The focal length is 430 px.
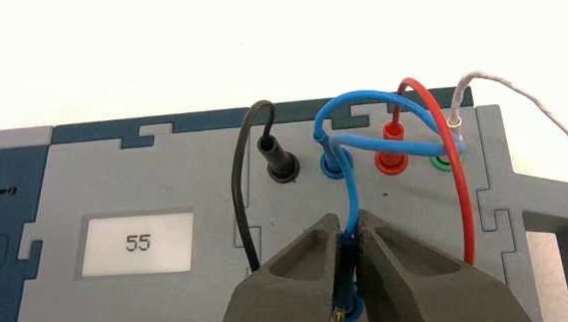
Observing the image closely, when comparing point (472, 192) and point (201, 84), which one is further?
point (201, 84)

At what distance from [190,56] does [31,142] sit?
0.447 ft

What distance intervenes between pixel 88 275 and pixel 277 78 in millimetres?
173

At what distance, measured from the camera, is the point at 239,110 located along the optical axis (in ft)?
0.661

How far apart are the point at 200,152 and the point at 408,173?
0.093 m

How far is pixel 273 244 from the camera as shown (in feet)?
0.581

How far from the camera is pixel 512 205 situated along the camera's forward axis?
0.160 m

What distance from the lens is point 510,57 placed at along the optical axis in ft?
0.883

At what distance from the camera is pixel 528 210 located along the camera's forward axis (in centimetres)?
15.8

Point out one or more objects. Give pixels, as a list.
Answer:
- blue wire [353,198]
- red wire [458,175]
- black wire [237,177]
- blue socket [332,168]

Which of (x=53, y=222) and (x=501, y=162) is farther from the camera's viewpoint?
(x=53, y=222)

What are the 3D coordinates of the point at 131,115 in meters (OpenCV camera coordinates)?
(-0.108, -0.033, 0.317)

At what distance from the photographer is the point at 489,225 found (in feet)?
0.525

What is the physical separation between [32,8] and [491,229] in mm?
392

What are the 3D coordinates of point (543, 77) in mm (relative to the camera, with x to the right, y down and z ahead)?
(169, -54, 260)

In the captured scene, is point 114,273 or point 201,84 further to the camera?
point 201,84

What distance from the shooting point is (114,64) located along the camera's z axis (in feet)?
1.098

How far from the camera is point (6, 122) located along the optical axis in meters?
0.339
